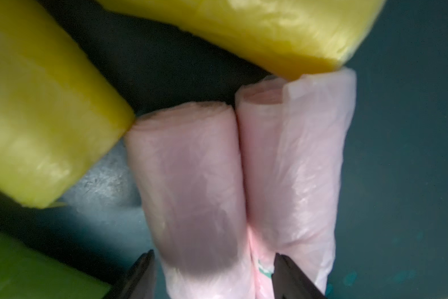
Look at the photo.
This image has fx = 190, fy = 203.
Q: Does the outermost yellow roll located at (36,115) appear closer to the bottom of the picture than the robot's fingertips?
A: No.
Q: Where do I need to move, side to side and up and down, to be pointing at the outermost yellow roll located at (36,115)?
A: Slide 55 mm left and 72 mm up.
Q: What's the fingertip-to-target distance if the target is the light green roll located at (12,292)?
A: It's 91 mm.
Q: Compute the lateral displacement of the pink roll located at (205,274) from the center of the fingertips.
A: I'd say 5 mm left.
